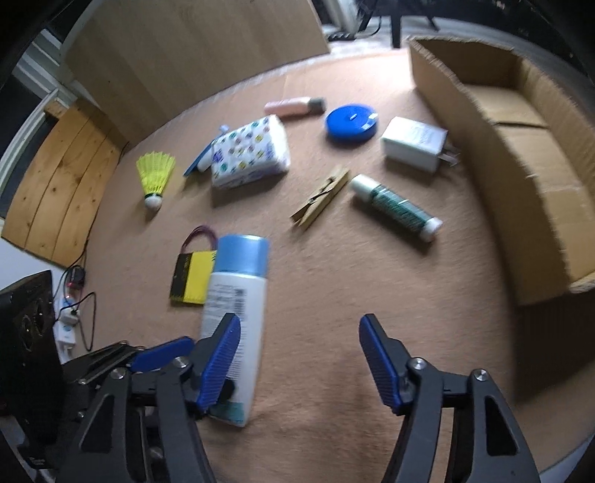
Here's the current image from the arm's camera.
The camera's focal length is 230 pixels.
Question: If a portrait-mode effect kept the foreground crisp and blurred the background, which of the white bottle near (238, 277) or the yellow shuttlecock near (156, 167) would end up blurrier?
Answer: the yellow shuttlecock

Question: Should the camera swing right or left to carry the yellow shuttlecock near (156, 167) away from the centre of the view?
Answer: right

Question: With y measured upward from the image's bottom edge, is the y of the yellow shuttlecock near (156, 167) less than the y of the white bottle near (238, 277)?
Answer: no

